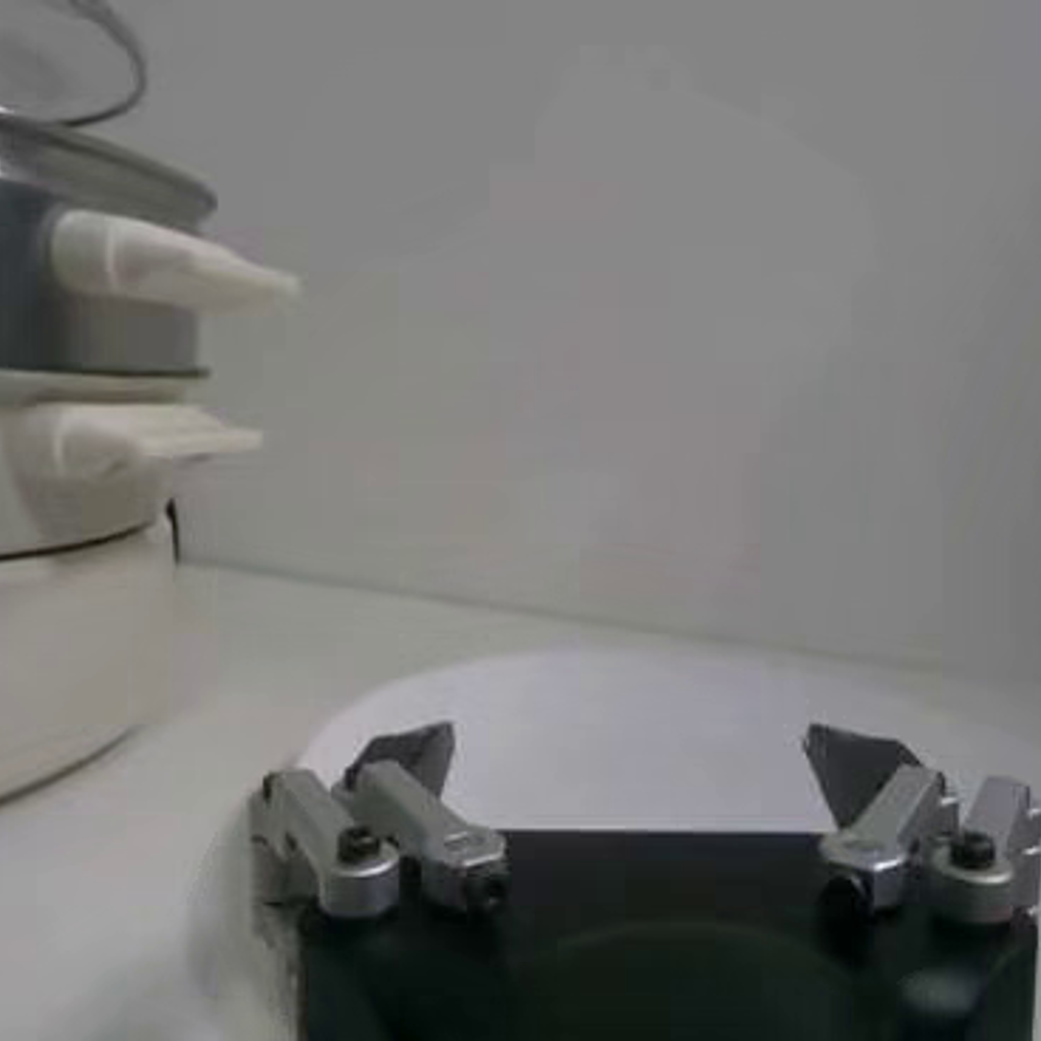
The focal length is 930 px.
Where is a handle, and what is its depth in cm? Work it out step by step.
Pixel: (123, 258)
Endpoints: (53, 246), (298, 287)
Span in the image = √((298 − 53)² + (287 − 246)²) = 248 px
True span ≈ 8.2 cm
Distance = focal length × true span / span in the image = 930 × 8.2 / 248 = 30.7 cm
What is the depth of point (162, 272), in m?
0.292
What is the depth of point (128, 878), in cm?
28.7
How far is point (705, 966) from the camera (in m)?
0.127
